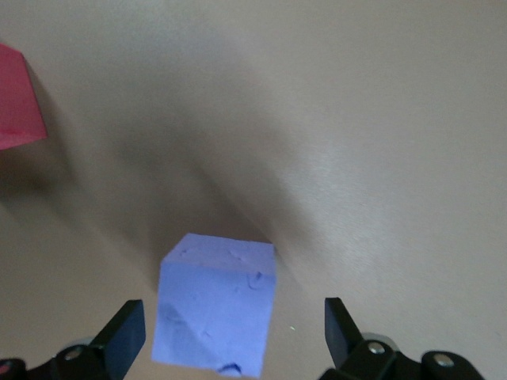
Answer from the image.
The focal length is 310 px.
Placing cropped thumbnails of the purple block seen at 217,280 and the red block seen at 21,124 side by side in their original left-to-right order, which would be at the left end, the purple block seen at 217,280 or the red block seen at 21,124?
the red block

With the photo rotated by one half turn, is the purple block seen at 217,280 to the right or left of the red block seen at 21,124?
left

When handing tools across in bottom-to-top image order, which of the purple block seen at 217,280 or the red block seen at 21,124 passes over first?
the purple block

